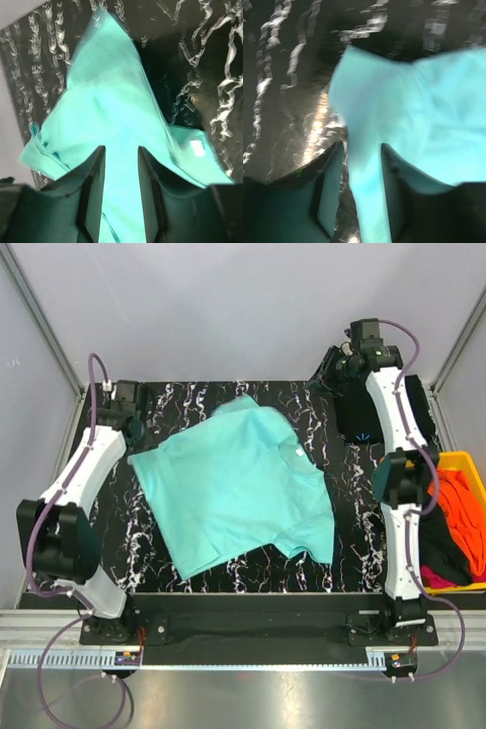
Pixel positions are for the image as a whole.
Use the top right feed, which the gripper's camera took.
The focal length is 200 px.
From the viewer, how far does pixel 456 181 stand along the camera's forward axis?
31.4 centimetres

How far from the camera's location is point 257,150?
0.321m

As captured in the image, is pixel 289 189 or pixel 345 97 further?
pixel 345 97

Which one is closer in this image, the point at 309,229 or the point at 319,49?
the point at 309,229

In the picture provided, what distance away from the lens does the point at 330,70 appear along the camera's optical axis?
0.984 feet

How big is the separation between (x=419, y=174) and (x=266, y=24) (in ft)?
1.022

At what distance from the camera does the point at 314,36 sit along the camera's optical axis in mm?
292

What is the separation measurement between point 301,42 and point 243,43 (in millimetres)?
88

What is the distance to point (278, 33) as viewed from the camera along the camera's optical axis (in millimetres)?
292

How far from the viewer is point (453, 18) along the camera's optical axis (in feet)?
0.941

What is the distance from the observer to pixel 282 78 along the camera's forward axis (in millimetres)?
302

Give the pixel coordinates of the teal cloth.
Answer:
(444, 112)

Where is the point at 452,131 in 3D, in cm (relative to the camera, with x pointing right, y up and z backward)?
(13.4, -1.5, -29.9)

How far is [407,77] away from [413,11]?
95 mm

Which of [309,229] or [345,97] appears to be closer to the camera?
[309,229]

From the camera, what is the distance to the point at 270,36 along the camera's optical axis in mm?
292

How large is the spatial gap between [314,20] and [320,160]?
0.252 m

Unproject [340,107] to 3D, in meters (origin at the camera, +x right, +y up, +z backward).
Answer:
(-0.036, 0.021, -0.294)
